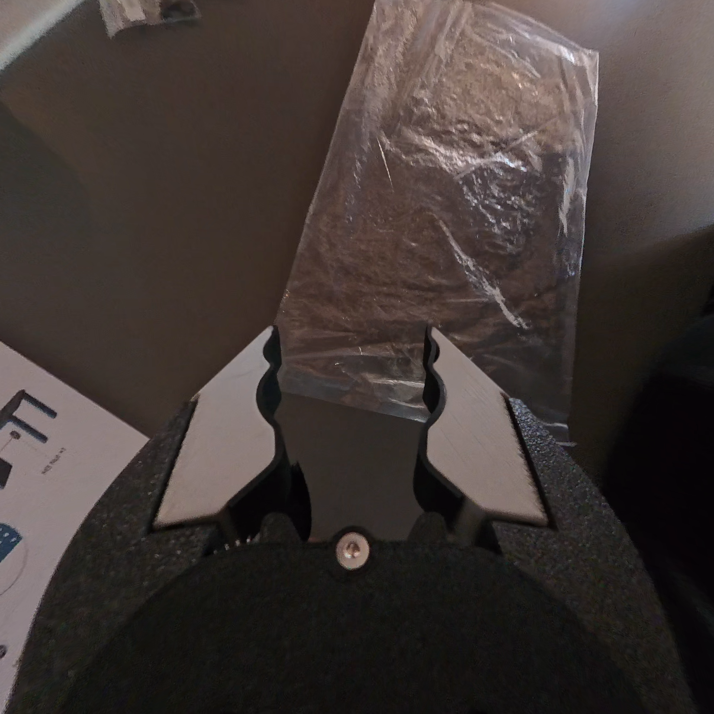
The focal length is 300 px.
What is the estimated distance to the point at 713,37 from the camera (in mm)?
243

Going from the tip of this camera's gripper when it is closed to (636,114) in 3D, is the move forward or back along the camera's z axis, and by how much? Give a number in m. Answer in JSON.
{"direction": "forward", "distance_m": 0.068}

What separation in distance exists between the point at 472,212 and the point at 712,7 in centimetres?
30.2

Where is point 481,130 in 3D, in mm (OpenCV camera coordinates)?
(85, -156, 206)

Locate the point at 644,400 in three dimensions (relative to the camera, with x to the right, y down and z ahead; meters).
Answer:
(0.172, 0.026, 0.179)

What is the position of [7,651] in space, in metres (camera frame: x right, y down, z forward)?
(-0.152, 0.128, 0.130)

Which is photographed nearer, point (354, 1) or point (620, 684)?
point (620, 684)

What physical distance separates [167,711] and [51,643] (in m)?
0.024

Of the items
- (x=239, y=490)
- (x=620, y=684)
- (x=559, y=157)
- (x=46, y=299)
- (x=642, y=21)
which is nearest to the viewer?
(x=620, y=684)

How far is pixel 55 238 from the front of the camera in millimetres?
169

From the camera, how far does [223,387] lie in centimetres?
9.4

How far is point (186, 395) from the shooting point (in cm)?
15.9

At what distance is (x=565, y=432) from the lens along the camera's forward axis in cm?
17.1

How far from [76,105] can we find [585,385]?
354 millimetres

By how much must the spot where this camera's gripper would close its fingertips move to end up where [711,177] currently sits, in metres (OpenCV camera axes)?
(0.254, -0.114, 0.062)

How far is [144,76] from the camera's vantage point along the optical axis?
19.4cm

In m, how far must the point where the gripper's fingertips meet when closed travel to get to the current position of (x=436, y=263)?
0.072

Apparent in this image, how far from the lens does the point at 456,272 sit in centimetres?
18.3

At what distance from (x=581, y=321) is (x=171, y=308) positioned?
0.797 ft

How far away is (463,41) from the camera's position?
0.721ft

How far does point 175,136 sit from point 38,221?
9.3cm

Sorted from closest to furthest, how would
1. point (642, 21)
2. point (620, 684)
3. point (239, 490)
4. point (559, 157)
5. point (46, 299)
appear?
point (620, 684)
point (239, 490)
point (46, 299)
point (559, 157)
point (642, 21)

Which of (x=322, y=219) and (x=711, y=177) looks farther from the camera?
(x=711, y=177)

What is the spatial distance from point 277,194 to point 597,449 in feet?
0.793

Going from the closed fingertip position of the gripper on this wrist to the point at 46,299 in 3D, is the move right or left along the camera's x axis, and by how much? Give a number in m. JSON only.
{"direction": "left", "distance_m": 0.168}

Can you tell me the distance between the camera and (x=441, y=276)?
182mm

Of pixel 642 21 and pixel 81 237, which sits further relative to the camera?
pixel 642 21
